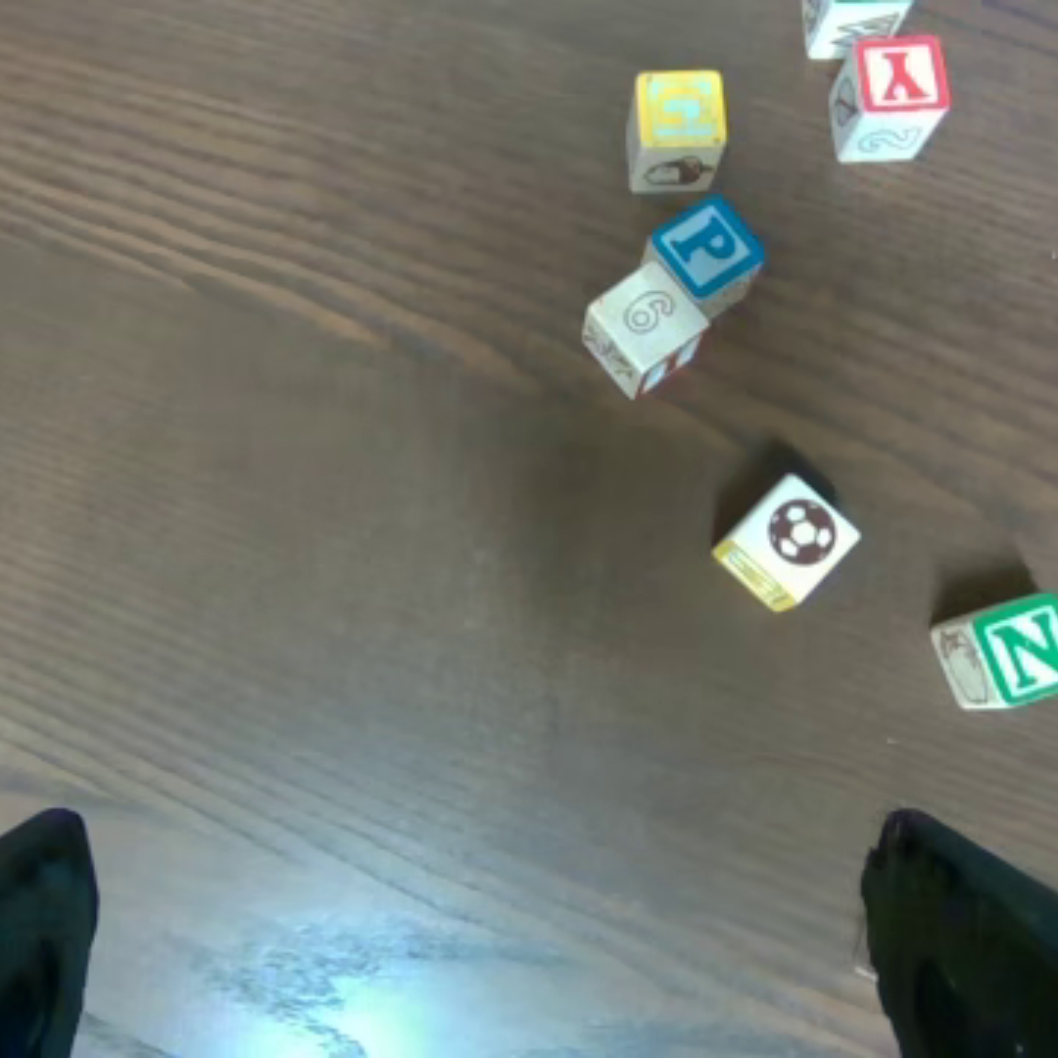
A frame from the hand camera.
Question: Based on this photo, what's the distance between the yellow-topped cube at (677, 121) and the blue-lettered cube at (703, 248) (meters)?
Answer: Just about 0.050 meters.

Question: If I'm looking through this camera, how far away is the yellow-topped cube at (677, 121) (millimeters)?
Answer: Its depth is about 335 millimeters.

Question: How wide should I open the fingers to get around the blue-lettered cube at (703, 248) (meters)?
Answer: Around 0.034 meters across.

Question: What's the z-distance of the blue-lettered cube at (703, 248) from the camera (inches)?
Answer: Maybe 12.8 inches.

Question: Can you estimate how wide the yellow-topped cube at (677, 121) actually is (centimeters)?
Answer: Roughly 3.3 centimeters.

